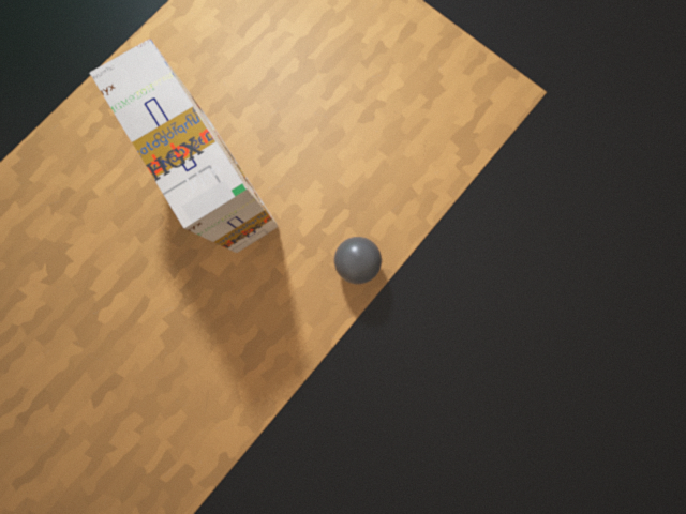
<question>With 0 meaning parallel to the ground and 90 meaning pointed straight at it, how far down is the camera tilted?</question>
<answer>82°</answer>
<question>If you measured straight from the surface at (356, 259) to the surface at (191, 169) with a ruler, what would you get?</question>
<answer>14 centimeters</answer>
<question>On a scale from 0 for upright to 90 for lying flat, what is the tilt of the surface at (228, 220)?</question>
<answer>0°</answer>
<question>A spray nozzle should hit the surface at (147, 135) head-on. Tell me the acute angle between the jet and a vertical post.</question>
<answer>0°</answer>
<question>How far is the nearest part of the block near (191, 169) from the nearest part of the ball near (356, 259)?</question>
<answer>6 centimeters</answer>
